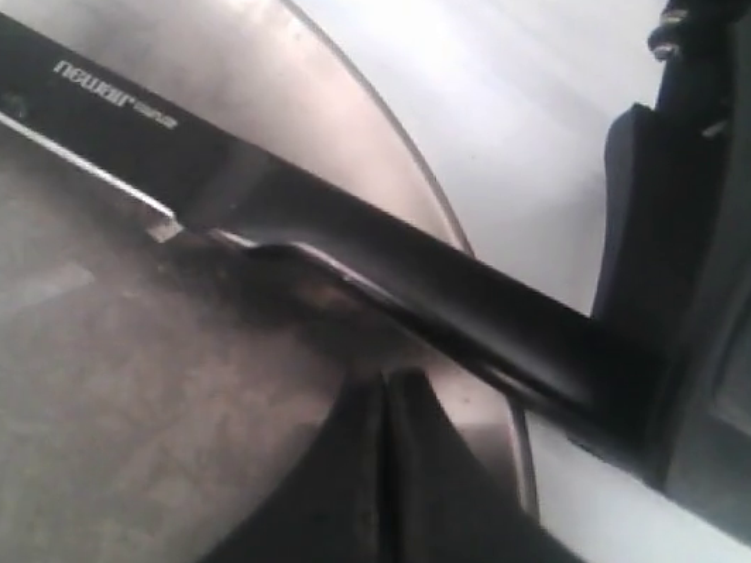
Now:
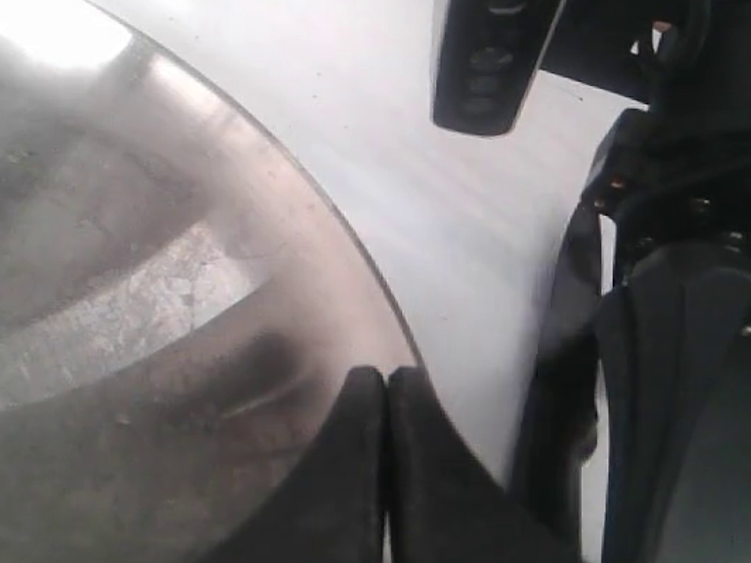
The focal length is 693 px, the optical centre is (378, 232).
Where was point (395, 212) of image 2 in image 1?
[429, 44]
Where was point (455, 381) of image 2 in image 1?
[471, 215]
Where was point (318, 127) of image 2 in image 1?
out of view
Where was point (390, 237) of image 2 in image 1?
[418, 68]
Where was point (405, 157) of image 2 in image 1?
out of view
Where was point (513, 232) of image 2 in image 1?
[568, 77]
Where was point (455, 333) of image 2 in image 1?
[479, 169]
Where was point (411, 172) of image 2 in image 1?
[454, 7]
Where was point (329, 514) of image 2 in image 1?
on the gripper
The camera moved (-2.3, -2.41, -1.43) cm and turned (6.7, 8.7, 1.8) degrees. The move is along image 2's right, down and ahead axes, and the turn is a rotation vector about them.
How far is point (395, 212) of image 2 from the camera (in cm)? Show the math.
In image 1: (429, 44)
Lens distortion: small
Corrected for the turn = (429, 44) rotated by (-6.7, -8.7, -1.8) degrees = (319, 129)
Disparity in y = 129 − 212 = -83 px
Pixels from centre = 129 − 232 = -103 px
Depth = (focal length × move down − pixels from centre × move ahead) ÷ disparity = (693 × (-2.41) − (-103) × (-1.43)) ÷ (-83) = (-1670.13 − 147.29) ÷ (-83) = -1817.42 ÷ (-83) = 21.9 cm
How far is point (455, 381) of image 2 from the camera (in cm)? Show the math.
In image 1: (471, 215)
Lens distortion: small
Corrected for the turn = (471, 215) rotated by (-6.7, -8.7, -1.8) degrees = (366, 295)
Disparity in x = 366 − 455 = -89 px
Pixels from centre = 366 − 378 = -12 px
Depth = (focal length × move right − pixels from centre × move ahead) ÷ disparity = (693 × (-2.3) − (-12) × (-1.43)) ÷ (-89) = (-1593.9 − 17.16) ÷ (-89) = -1611.06 ÷ (-89) = 18.1 cm
